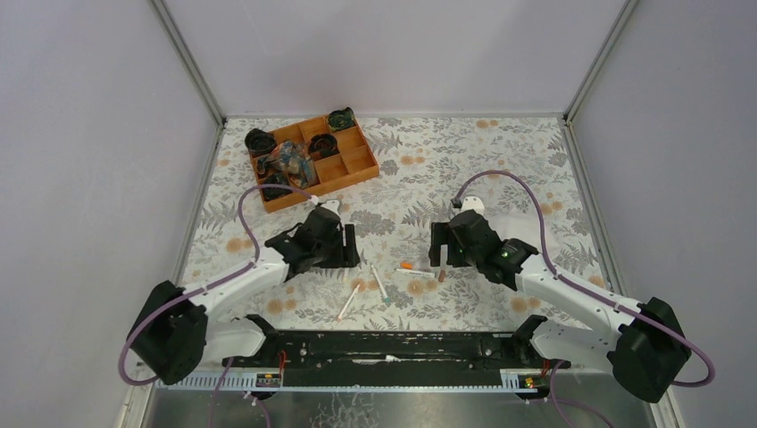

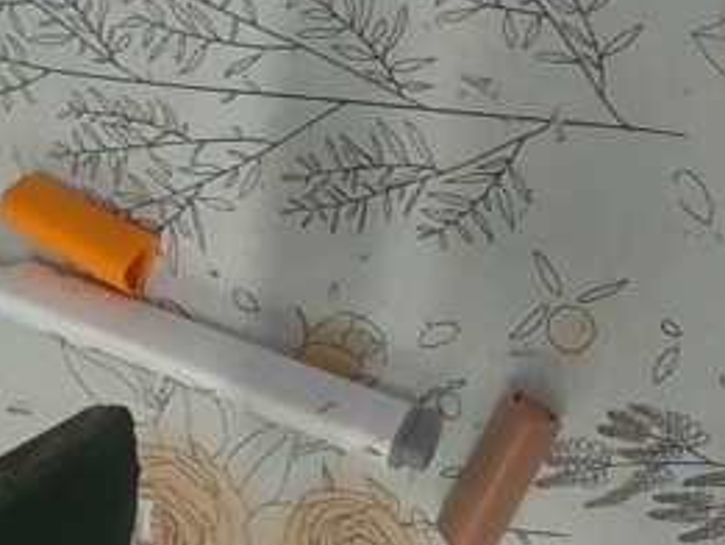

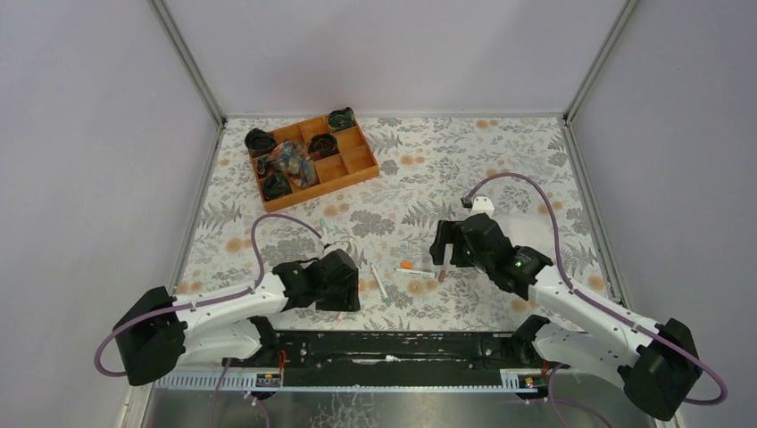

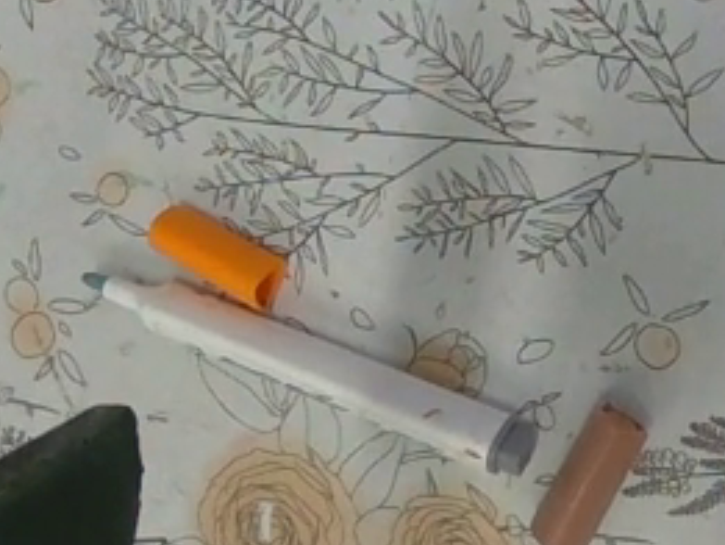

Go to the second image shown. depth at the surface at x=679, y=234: 0.217 meters
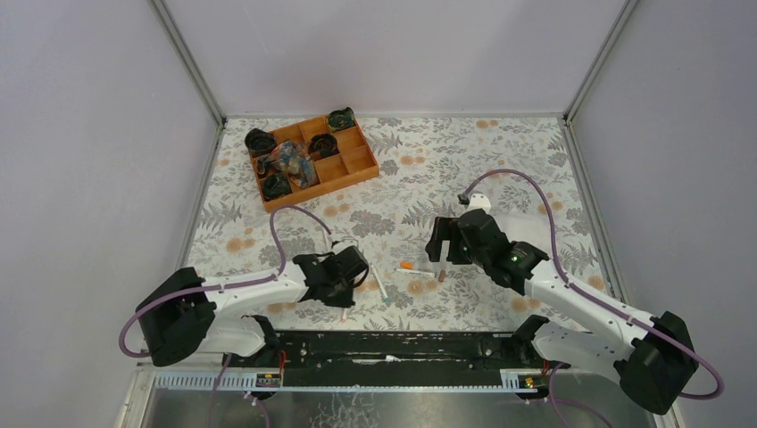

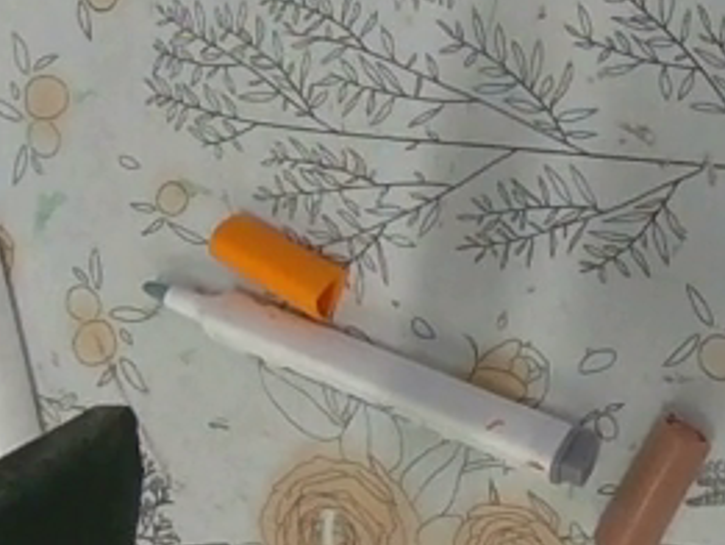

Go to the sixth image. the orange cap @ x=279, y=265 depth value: 0.270 meters
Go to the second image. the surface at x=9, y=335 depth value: 0.260 meters
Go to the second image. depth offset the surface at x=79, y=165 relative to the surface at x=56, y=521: 0.126 meters
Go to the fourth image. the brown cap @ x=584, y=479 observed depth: 0.240 meters
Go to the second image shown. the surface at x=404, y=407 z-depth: 0.231 meters
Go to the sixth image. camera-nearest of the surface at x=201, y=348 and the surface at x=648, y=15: The surface at x=648, y=15
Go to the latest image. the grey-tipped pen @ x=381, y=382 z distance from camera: 0.259 meters
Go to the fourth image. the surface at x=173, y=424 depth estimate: 0.287 meters
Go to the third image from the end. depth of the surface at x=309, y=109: 0.270 meters
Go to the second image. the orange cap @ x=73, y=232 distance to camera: 0.242 meters
